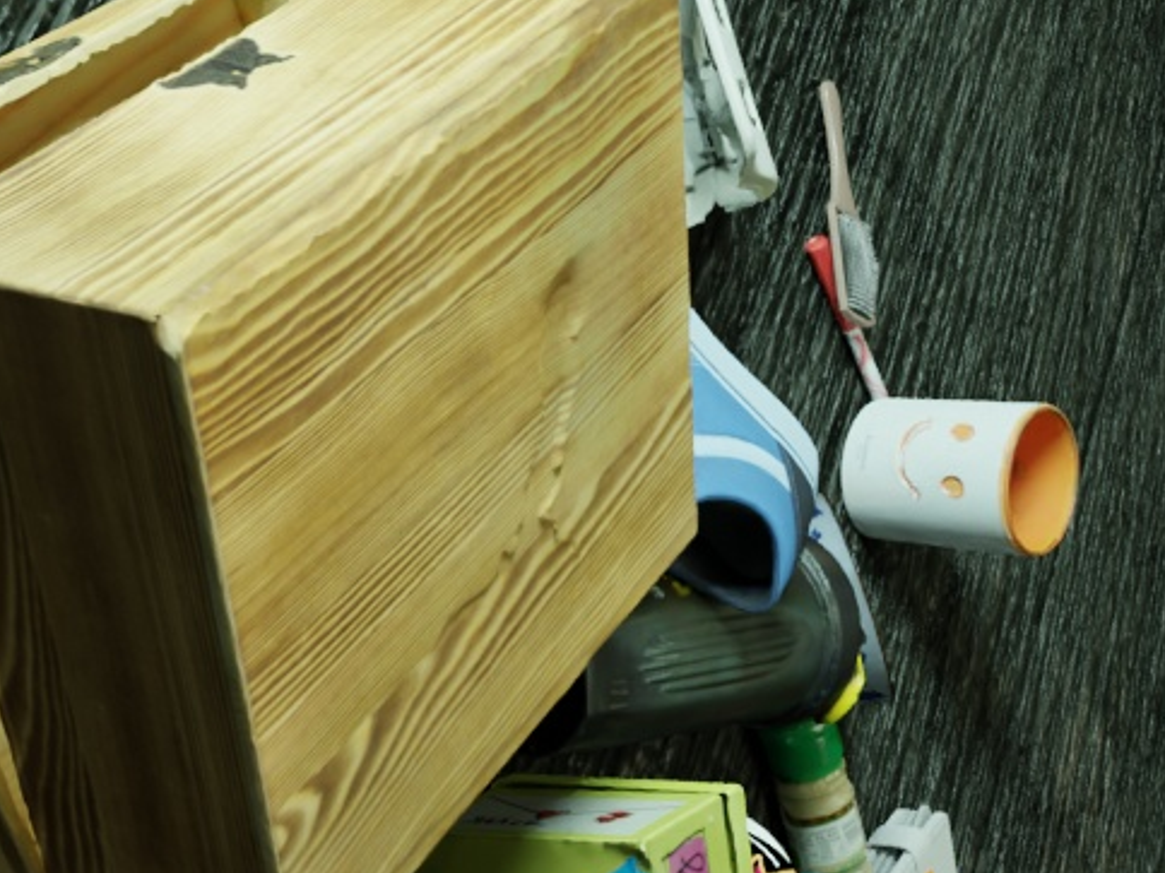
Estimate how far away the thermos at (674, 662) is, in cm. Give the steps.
Edges: (523, 751), (866, 633)
Real span across the line of sight ≈ 16.1 cm
Apparent span = √((866 − 523)² + (751 − 633)²) = 363 px
Focal length ≈ 2210 px
Distance from the camera = focal length × real span ÷ apparent span = 2210 × 16.1 ÷ 363 = 98.0 cm
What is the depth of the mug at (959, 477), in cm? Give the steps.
Edges: (839, 461), (1078, 483)
Real span across the line of sight ≈ 13.2 cm
Apparent span = √((1078 − 839)² + (483 − 461)²) = 240 px
Distance from the camera = focal length × real span ÷ apparent span = 2210 × 13.2 ÷ 240 = 121.5 cm
